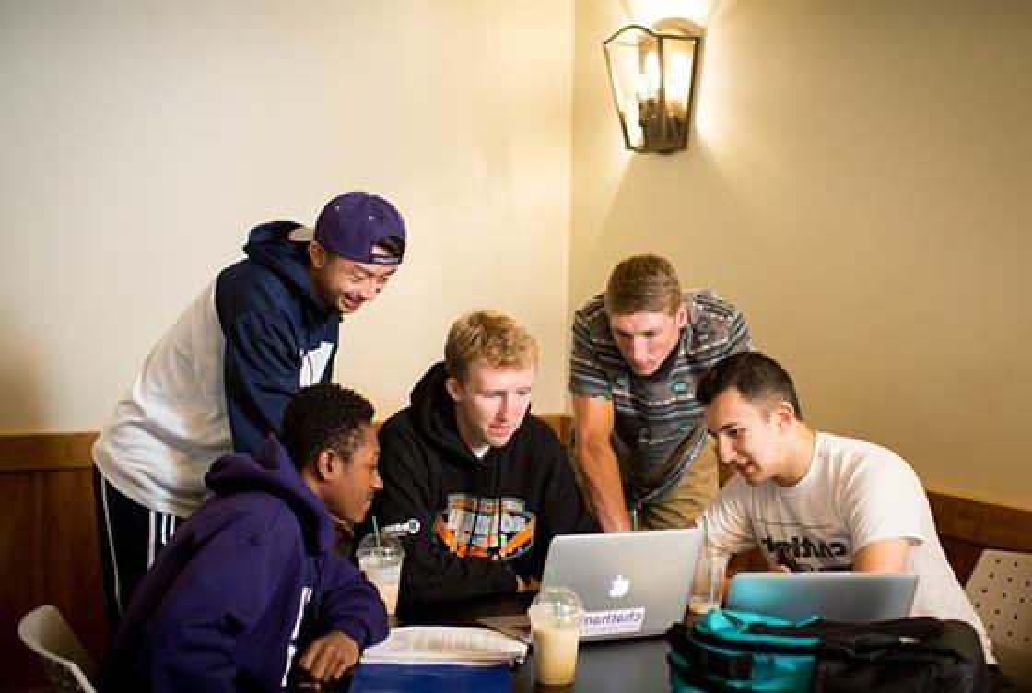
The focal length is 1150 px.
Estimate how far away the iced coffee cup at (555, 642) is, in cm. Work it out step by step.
Endpoints: (555, 585), (555, 687)
Actual size ≈ 15.9 cm
Size in pixels = 687 − 585 = 102 px
Depth = focal length × actual size / size in pixels = 1150 × 15.9 / 102 = 179.3 cm
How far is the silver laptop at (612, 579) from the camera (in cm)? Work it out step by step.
Endpoints: (541, 586), (694, 576)
Actual size ≈ 26.5 cm
Size in pixels = √((694 − 541)² + (586 − 576)²) = 153 px
Depth = focal length × actual size / size in pixels = 1150 × 26.5 / 153 = 199.2 cm
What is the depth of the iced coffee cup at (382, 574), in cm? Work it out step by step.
Endpoints: (359, 542), (398, 605)
Actual size ≈ 14.1 cm
Size in pixels = √((398 − 359)² + (605 − 542)²) = 74 px
Depth = focal length × actual size / size in pixels = 1150 × 14.1 / 74 = 219.1 cm
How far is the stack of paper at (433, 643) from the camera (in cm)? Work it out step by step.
Endpoints: (366, 648), (527, 650)
Actual size ≈ 27.1 cm
Size in pixels = √((527 − 366)² + (650 − 648)²) = 161 px
Depth = focal length × actual size / size in pixels = 1150 × 27.1 / 161 = 193.6 cm
